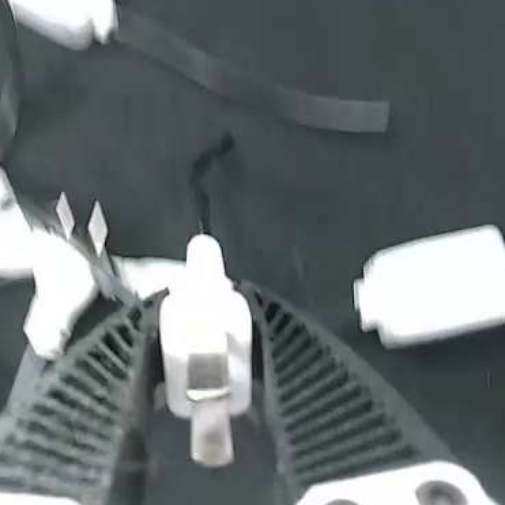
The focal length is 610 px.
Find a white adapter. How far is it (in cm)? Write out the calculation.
Pixel: (447, 285)
Edges: (425, 238), (448, 336)
Size in the image = √((448 − 425)² + (336 − 238)²) = 101 px
Actual size ≈ 3.5 cm
Depth = focal length × actual size ÷ size in the image = 610 × 3.5 ÷ 101 = 21.1 cm
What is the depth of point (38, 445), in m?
0.085
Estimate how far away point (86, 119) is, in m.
0.258
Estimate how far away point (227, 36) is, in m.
0.275
